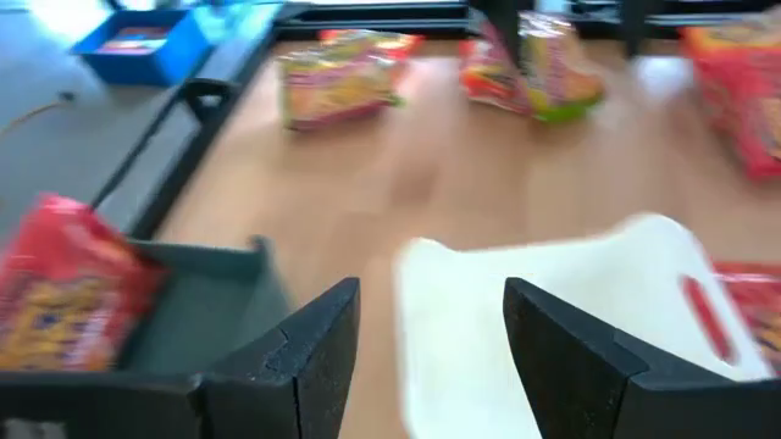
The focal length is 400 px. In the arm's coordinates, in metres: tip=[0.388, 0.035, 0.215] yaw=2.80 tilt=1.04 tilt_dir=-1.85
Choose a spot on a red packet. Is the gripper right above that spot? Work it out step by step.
Red packet: at (73, 299)
Going straight down, the gripper lands: below the picture
Gap right in the picture ≈ -0.278 m
Gap up in the picture ≈ 0.092 m
Picture right, in the arm's axes = (cos(yaw), sin(yaw)) = (cos(2.80), sin(2.80)) = (-0.942, 0.335)
Picture up, in the arm's axes = (-sin(yaw), cos(yaw)) = (-0.335, -0.942)
Move = gap right × picture right + gap up × picture up = -0.278 × (-0.942, 0.335) + 0.092 × (-0.335, -0.942) = (0.231, -0.180) m
New position = tip + move = (0.388, 0.035) + (0.231, -0.180) = (0.619, -0.145) m
Distance to move = √(0.231² + (-0.180)²) = 0.293 m
Lined up (within 0.02 m)? 0.293 ≥ 0.02, so no
